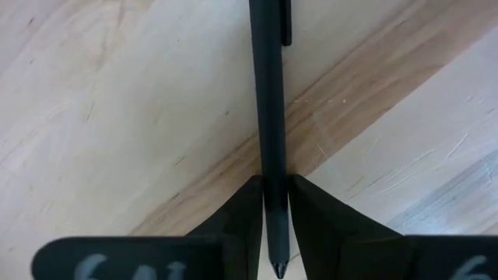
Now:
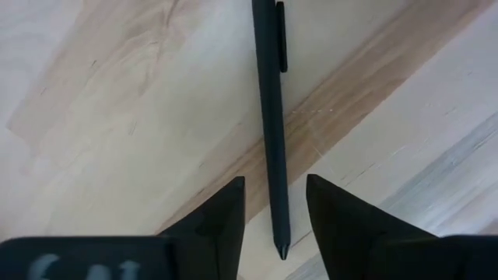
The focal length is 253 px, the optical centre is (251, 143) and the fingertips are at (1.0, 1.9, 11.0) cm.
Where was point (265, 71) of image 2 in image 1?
[263, 41]
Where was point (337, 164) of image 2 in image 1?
[346, 169]
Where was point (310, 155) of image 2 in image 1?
[313, 156]
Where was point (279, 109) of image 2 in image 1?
[278, 95]
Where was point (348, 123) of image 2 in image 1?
[365, 117]
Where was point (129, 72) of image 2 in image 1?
[80, 39]
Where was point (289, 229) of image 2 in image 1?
[288, 246]
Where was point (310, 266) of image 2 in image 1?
out of view
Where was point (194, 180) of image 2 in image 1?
[167, 183]
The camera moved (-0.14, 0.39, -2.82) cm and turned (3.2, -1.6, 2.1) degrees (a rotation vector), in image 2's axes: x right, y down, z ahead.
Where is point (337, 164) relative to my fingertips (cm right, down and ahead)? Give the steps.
In image 1: (346, 169)
Lens distortion: small
Without the rotation = (346, 169) rotated by (-3.2, 1.6, -2.1) degrees = (356, 180)
Disparity in x = 356 - 337 = 19 px
Pixels from centre = 356 - 251 = 105 px
Depth = (focal length × move right - pixels from centre × move ahead) / disparity = (253 × (-0.14) - 105 × (-2.82)) / 19 = (-35.42 - (-296.1)) / 19 = 260.68 / 19 = 13.7 cm
Right of the camera = (x - centre x) × depth / focal length = (337 - 251) × 13.7 / 253 = 4.7 cm
Down from the camera = (y - centre y) × depth / focal length = (164 - 143) × 13.7 / 253 = 1.1 cm
Offset = (right, down, depth) - fingertips = (4.7, 1.1, 13.7) - (1.0, 1.9, 11.0) = (3.7, -0.8, 2.7) cm
Between the fingers? no
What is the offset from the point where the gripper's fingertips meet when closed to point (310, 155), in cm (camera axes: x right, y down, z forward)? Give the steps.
In image 1: (313, 156)
Lens distortion: small
Without the rotation = (313, 156) rotated by (-3.2, 1.6, -2.1) degrees = (322, 168)
Disparity in y = 168 - 155 = 13 px
Pixels from centre = 168 - 143 = 25 px
Depth = (focal length × move down - pixels from centre × move ahead) / disparity = (253 × 0.39 - 25 × (-2.82)) / 13 = (98.67 - (-70.5)) / 13 = 169.17 / 13 = 13.0 cm
Right of the camera = (x - centre x) × depth / focal length = (310 - 251) × 13.0 / 253 = 3.0 cm
Down from the camera = (y - centre y) × depth / focal length = (155 - 143) × 13.0 / 253 = 0.6 cm
Offset = (right, down, depth) - fingertips = (3.0, 0.6, 13.0) - (1.0, 1.9, 11.0) = (2.0, -1.3, 2.0) cm
Between the fingers? no
